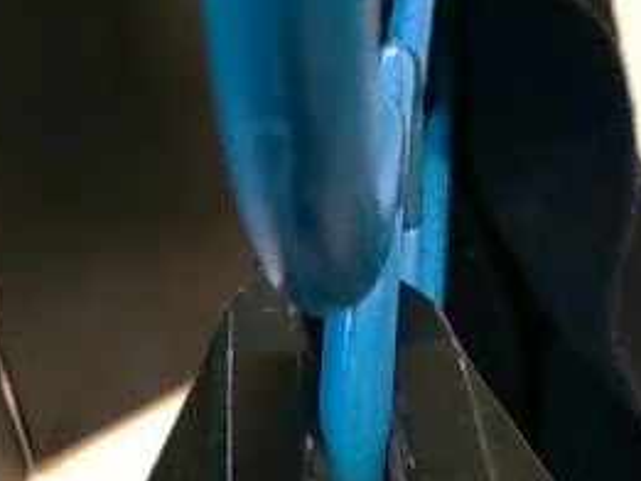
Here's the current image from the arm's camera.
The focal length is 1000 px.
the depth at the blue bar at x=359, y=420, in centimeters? 7.6 cm
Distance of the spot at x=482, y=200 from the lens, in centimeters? 13.9 cm
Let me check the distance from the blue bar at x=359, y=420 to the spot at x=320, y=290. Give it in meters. 0.010 m
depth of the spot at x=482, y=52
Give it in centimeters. 13.3 cm
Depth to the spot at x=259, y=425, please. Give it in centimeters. 7.5 cm
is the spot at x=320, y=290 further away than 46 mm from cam yep
